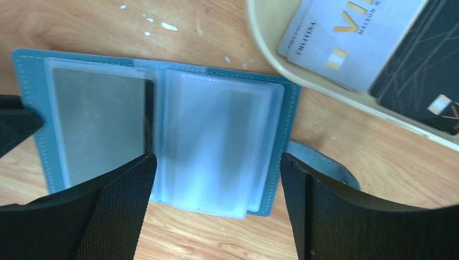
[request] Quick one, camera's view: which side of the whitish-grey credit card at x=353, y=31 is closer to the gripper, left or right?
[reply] left
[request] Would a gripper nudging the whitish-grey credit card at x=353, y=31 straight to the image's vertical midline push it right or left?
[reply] left
